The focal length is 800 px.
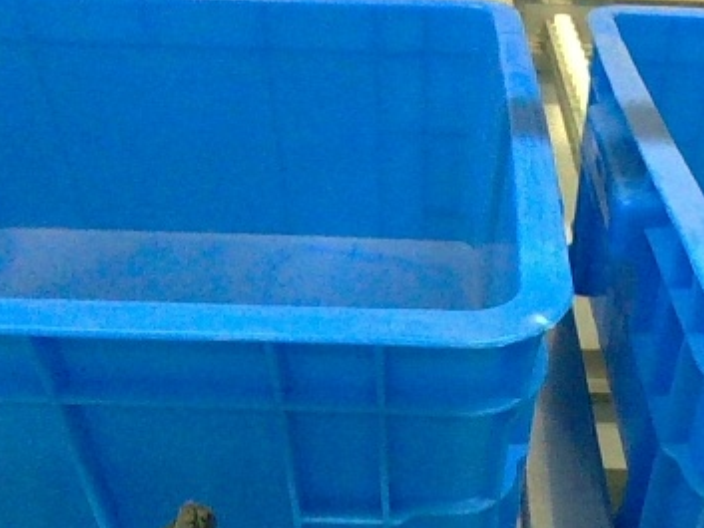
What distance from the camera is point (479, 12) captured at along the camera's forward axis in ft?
1.51

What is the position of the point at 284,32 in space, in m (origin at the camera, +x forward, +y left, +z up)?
(0.485, 0.036, 0.129)

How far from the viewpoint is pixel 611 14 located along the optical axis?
0.45 m

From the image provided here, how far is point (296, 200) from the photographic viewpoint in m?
0.54

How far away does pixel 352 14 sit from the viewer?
0.47 m

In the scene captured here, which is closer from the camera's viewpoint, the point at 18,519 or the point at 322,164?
the point at 18,519

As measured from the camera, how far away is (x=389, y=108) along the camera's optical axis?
1.639 feet

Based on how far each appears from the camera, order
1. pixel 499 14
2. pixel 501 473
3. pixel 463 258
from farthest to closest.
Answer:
pixel 463 258 > pixel 499 14 > pixel 501 473

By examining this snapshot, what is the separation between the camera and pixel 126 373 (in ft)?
0.75

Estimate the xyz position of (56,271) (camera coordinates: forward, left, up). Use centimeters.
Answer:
(53.9, 18.3, -0.7)

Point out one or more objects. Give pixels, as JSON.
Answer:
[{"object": "blue box", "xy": [216, 319]}]

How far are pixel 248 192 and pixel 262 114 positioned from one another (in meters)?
0.06

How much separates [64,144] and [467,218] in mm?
255

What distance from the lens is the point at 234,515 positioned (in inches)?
10.22

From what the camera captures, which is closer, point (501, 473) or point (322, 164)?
point (501, 473)

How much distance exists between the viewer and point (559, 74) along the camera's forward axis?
2.898 feet

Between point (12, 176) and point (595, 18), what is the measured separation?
374 millimetres

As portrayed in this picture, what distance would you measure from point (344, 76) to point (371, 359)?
0.31 metres
